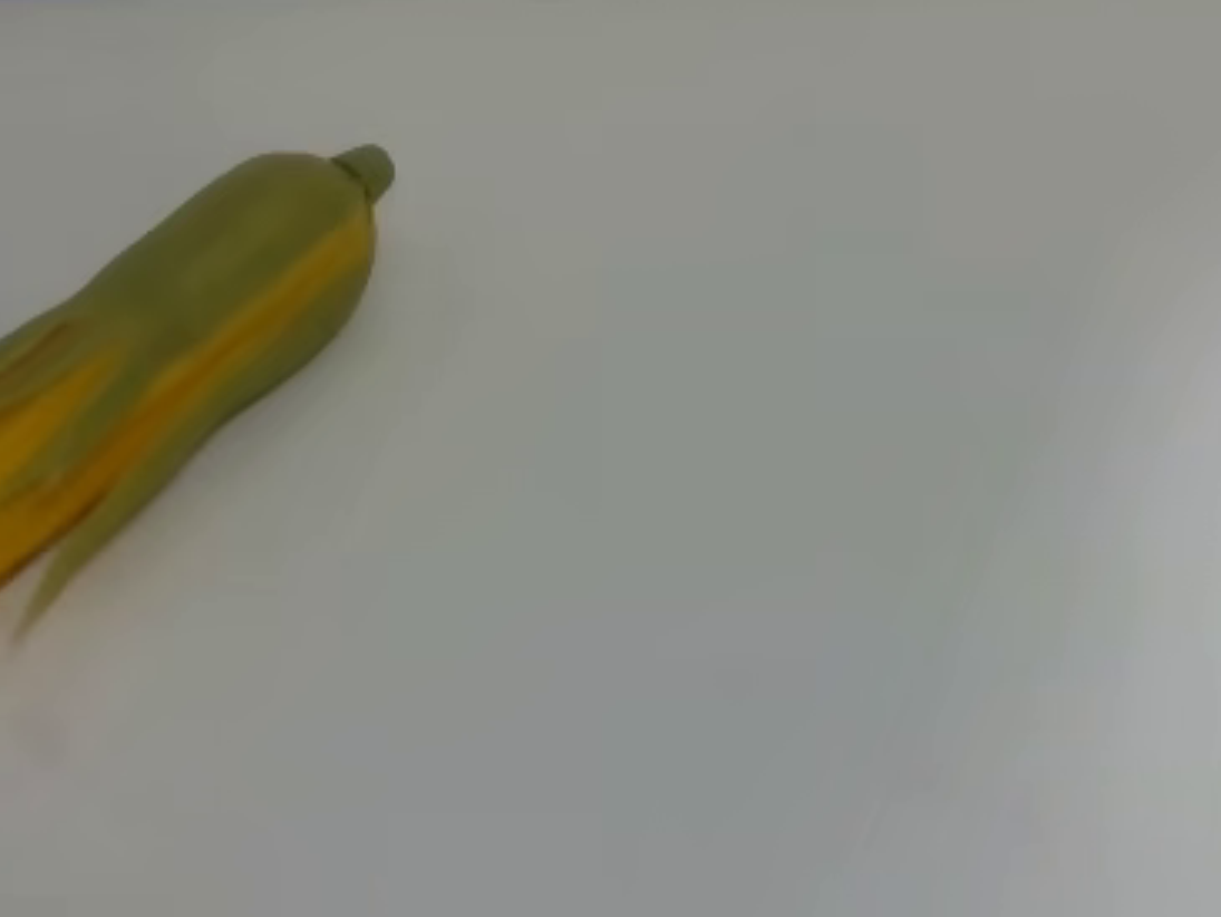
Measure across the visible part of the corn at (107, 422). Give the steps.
Actual size ≈ 5.0 cm
Endpoints: (37, 319), (156, 493)
Size in the image = √((156 - 37)² + (493 - 319)²) = 211 px
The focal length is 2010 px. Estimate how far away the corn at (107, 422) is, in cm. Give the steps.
Depth = focal length × actual size / size in the image = 2010 × 5.0 / 211 = 47.6 cm
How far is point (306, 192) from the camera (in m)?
0.54
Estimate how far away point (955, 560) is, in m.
0.51
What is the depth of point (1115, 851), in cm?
44.9
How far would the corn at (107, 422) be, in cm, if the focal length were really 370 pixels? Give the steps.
Depth = focal length × actual size / size in the image = 370 × 5.0 / 211 = 8.8 cm
